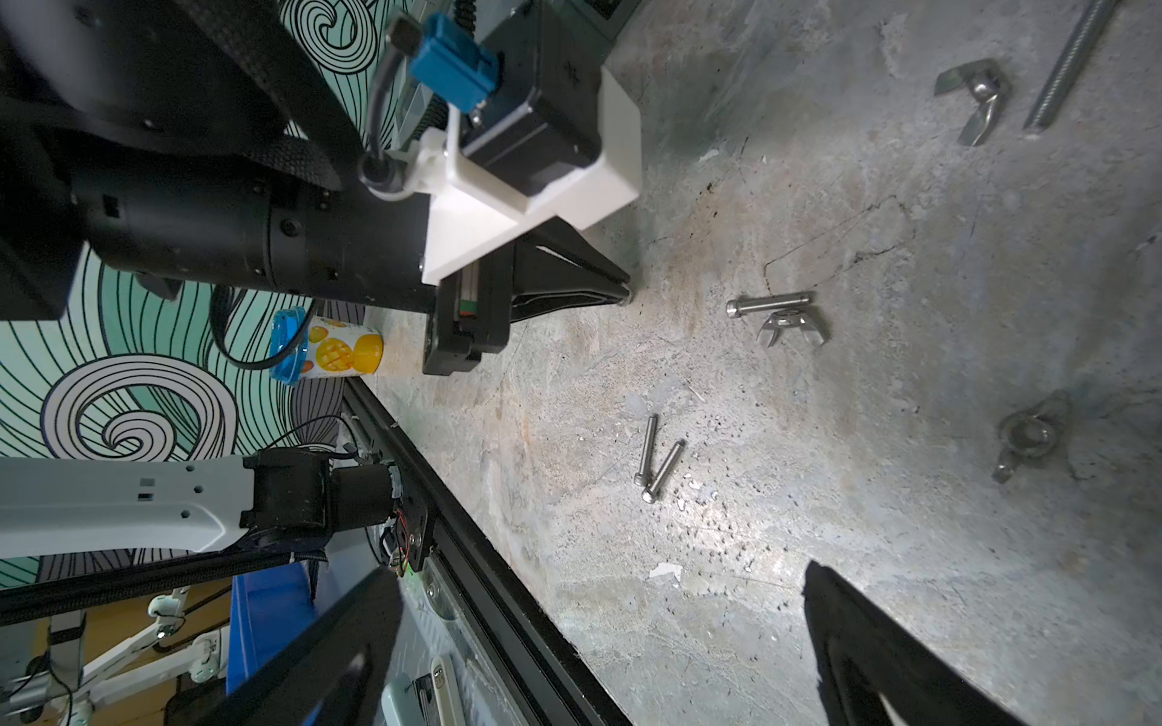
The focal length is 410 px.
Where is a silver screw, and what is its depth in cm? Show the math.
Position in the image: (651, 490)
Endpoints: (646, 501), (679, 439)
Apparent span = sqrt((679 - 646)^2 + (501 - 439)^2) = 70 px
Physical span: about 3.6 cm
Depth = focal length * physical span / apparent span = 410 * 3.6 / 70 = 21.1 cm
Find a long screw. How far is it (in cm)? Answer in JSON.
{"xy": [1035, 124], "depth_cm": 12.6}
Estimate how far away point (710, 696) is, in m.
0.190
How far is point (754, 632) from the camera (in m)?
0.179
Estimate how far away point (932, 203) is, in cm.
14.6
